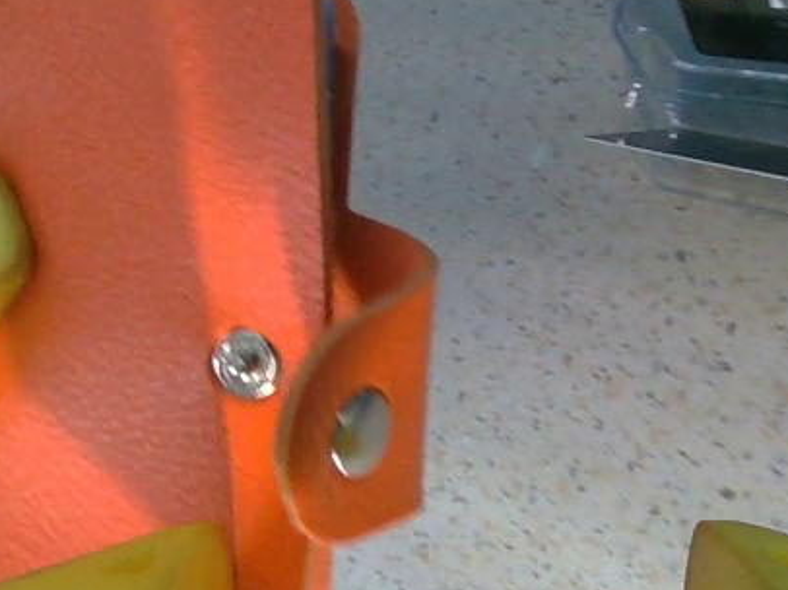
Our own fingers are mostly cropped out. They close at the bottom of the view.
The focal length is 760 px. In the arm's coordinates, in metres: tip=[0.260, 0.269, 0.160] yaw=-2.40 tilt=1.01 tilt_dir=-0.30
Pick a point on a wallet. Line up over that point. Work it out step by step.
Wallet: at (96, 195)
Where the gripper would land: (458, 561)
Offset right in the picture ≈ -0.027 m
Offset up in the picture ≈ 0.043 m
Picture right, in the arm's axes = (cos(yaw), sin(yaw)) = (cos(-2.40), sin(-2.40)) = (-0.737, -0.675)
Picture up, in the arm's axes = (-sin(yaw), cos(yaw)) = (0.675, -0.737)
Move = offset right × picture right + offset up × picture up = -0.027 × (-0.737, -0.675) + 0.043 × (0.675, -0.737) = (0.049, -0.013) m
New position = tip + move = (0.260, 0.269) + (0.049, -0.013) = (0.309, 0.256) m
Distance to move = √(0.049² + (-0.013)²) = 0.051 m
Lined up before moving (within 0.02 m)? 0.051 ≥ 0.02, so no
